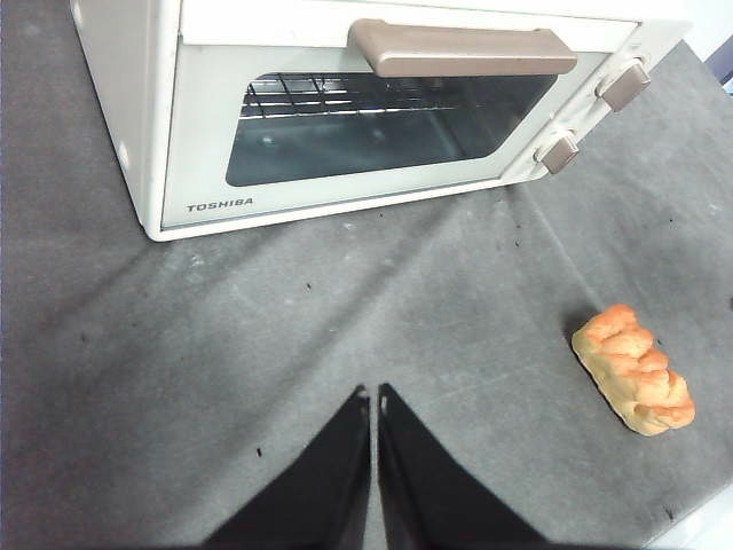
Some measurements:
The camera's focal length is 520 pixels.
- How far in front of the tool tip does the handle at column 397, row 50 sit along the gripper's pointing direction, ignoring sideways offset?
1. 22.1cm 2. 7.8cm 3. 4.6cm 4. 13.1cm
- 4.
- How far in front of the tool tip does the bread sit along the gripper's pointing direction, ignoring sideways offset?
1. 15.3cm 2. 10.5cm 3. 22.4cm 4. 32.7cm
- 3.
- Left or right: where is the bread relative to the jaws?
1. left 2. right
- 2.
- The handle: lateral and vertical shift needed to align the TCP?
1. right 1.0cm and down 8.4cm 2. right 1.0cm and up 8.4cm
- 2.
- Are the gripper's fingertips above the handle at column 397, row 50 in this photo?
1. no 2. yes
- 1.
